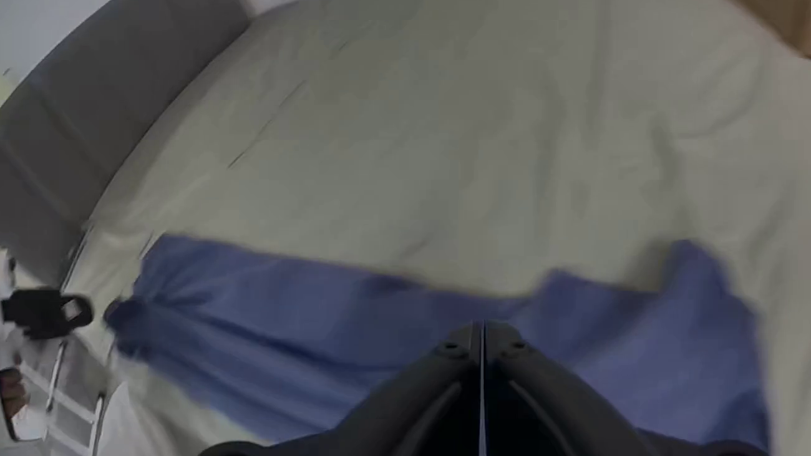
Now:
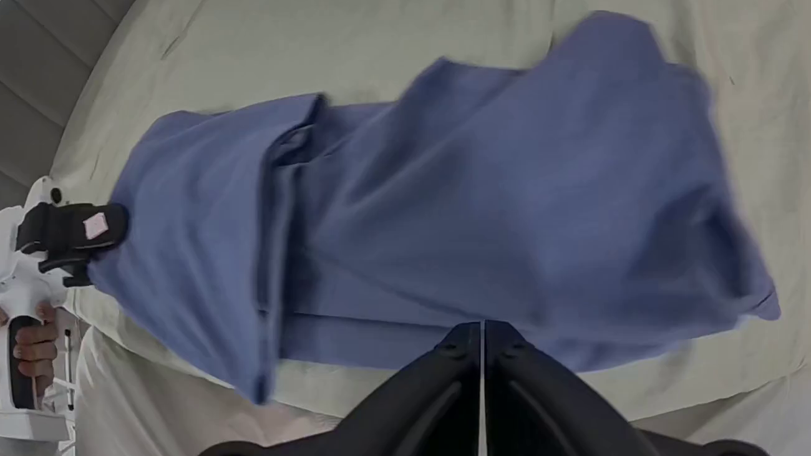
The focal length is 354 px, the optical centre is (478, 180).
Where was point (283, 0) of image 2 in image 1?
[348, 157]
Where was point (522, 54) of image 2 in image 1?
[548, 267]
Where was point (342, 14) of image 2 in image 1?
[402, 193]
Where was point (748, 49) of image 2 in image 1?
[732, 260]
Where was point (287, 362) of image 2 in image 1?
out of view
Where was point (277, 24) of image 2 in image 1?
[342, 182]
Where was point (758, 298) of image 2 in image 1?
out of view
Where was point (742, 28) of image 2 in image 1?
[731, 239]
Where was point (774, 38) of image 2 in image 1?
[757, 245]
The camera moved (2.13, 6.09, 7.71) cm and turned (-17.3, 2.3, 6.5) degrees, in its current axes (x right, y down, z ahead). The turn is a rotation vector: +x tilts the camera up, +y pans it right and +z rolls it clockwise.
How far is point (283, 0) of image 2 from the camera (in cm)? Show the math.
In image 1: (348, 157)
Lens distortion: too large to triangulate
Depth ≈ 31.1 cm
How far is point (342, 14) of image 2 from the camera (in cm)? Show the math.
In image 1: (402, 193)
Lens distortion: too large to triangulate
Depth ≈ 27.8 cm
